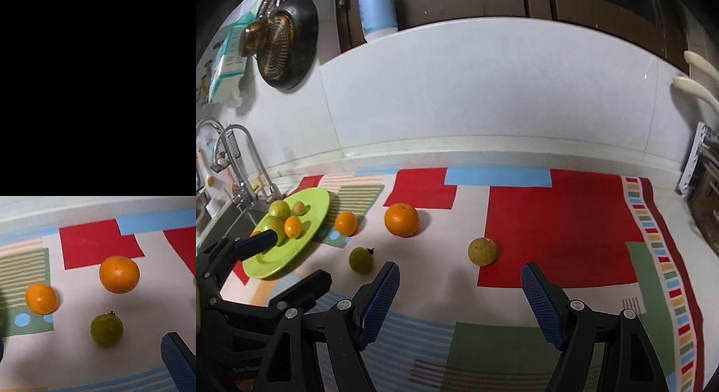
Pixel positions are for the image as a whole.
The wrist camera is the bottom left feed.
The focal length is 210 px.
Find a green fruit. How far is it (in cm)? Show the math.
Position in the image: (106, 329)
Edge pixels: (90, 335), (123, 326)
Apparent size = √((123 − 90)² + (335 − 326)²) = 34 px
Actual size ≈ 2.8 cm
Distance from the camera = focal length × actual size ÷ apparent size = 210 × 2.8 ÷ 34 = 17.3 cm
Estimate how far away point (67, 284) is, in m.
0.241
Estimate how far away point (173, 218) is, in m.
0.310
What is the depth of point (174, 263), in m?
0.249
